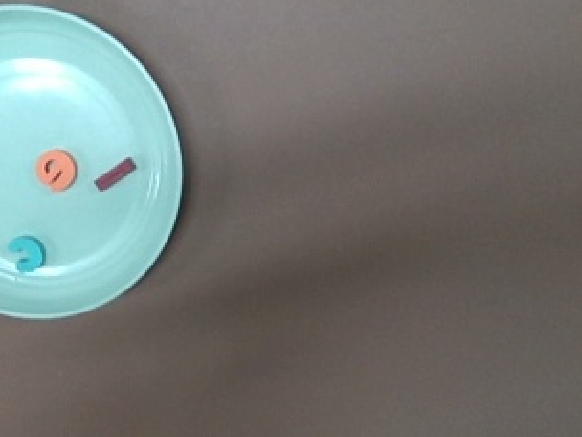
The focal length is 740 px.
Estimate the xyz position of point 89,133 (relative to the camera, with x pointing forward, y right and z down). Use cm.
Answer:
(46.5, -12.9, -5.4)

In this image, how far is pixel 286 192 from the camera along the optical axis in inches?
19.19

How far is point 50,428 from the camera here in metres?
0.517

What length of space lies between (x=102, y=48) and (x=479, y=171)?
24.6cm

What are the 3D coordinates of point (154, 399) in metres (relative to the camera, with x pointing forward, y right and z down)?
(0.516, -0.098, 0.129)

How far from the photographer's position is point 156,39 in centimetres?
46.0

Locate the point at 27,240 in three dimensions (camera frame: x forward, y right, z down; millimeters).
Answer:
(474, -175, 14)

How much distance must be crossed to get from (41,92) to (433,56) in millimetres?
242

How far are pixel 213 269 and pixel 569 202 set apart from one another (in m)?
0.229

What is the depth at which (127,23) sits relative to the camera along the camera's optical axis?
1.499ft

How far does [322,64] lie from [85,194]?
0.560ft

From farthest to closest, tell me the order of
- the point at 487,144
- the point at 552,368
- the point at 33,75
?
the point at 552,368 > the point at 487,144 > the point at 33,75

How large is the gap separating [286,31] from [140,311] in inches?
8.08

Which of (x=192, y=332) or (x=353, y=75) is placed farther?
(x=192, y=332)

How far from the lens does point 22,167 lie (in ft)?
1.530

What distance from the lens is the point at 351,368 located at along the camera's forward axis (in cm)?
51.9

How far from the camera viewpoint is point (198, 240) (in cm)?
49.1

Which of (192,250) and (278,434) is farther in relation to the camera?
(278,434)

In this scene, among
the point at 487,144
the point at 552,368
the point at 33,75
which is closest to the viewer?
the point at 33,75

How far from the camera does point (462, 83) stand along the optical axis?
479 mm

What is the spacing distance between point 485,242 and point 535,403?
4.85 inches

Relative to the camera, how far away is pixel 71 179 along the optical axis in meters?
0.466

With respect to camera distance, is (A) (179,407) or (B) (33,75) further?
(A) (179,407)
